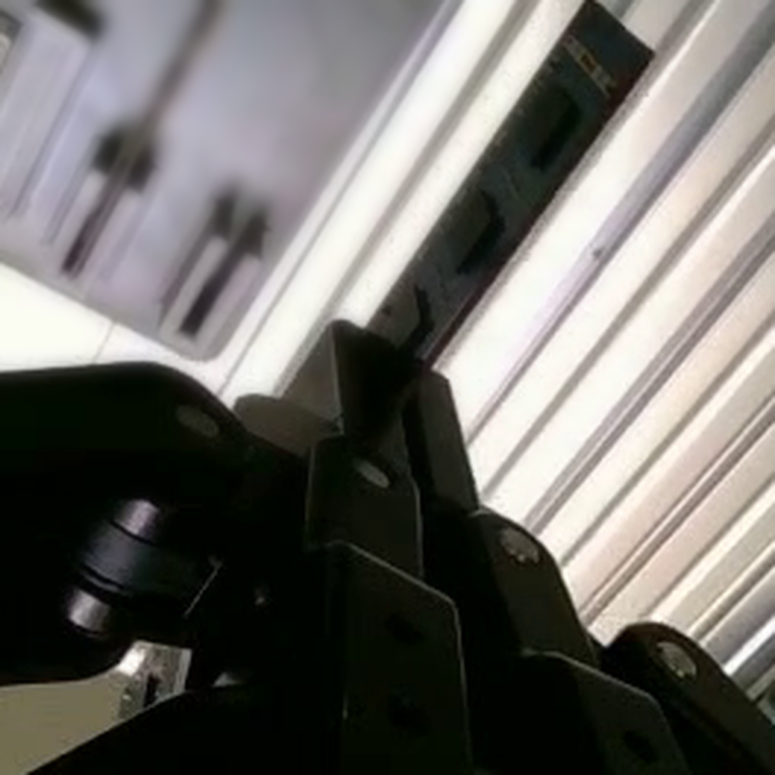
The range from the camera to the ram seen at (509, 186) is 145 mm.
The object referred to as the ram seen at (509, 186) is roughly 47 mm long.
